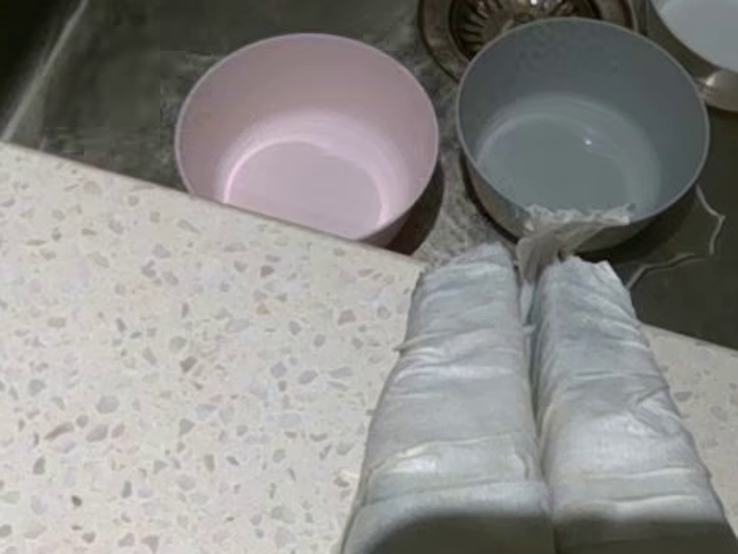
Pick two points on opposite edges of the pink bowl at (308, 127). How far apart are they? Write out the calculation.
Real span ≈ 12.4 cm
Edges: (189, 94), (435, 163)
Span in pixels = √((435 − 189)² + (163 − 94)²) = 255 px
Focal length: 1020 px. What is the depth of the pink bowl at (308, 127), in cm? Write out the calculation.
Depth = focal length × real span / span in pixels = 1020 × 12.4 / 255 = 49.6 cm
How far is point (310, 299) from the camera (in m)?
0.250
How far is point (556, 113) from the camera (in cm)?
52.3
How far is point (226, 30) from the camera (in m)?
0.549
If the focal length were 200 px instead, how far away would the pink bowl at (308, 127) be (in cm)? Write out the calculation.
Depth = focal length × real span / span in pixels = 200 × 12.4 / 255 = 9.7 cm
